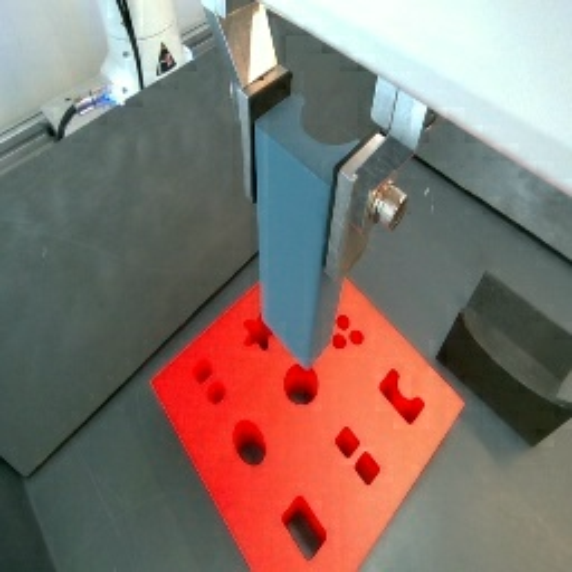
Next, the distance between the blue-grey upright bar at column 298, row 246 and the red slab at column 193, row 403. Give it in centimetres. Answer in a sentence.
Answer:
The distance of the blue-grey upright bar at column 298, row 246 from the red slab at column 193, row 403 is about 25.0 centimetres.
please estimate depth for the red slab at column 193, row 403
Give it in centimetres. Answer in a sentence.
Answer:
The range from the camera to the red slab at column 193, row 403 is 35.2 centimetres.
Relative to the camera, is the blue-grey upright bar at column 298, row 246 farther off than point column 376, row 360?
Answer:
no
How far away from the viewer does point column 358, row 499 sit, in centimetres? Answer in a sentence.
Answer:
From the viewpoint of this photo, point column 358, row 499 is 30.9 centimetres away.
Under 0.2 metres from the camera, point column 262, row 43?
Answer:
yes
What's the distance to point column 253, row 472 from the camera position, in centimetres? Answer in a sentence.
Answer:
Looking through the camera, point column 253, row 472 is about 32.1 centimetres away.
